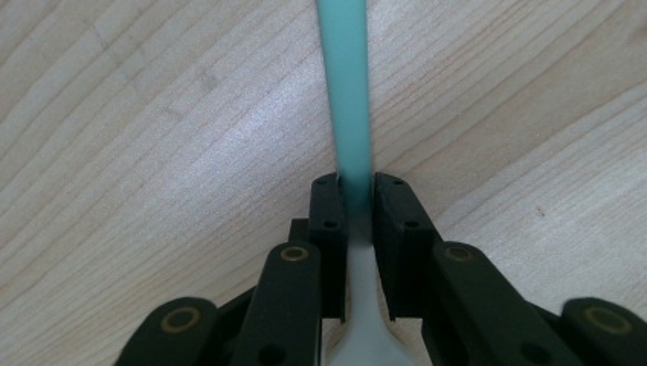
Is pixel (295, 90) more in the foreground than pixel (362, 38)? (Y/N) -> N
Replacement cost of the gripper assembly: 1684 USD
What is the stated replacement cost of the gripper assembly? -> 1684 USD
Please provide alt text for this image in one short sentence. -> A black robotic gripper holds a slender teal and white utensil above a wood-grain surface.
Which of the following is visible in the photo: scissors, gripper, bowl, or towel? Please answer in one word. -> Gripper
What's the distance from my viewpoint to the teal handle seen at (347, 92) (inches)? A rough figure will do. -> 3 inches
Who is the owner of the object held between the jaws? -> The photo cannot show this.
